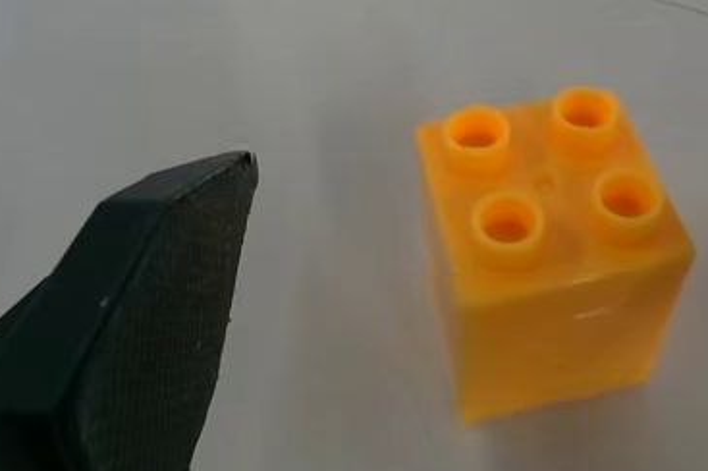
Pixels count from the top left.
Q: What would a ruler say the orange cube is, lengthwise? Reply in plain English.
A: Physically, the orange cube is about 4.8 cm in length.
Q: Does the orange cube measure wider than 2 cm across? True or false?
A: true
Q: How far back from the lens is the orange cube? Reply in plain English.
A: Along the camera's viewing axis, the orange cube is 10.6 cm out.
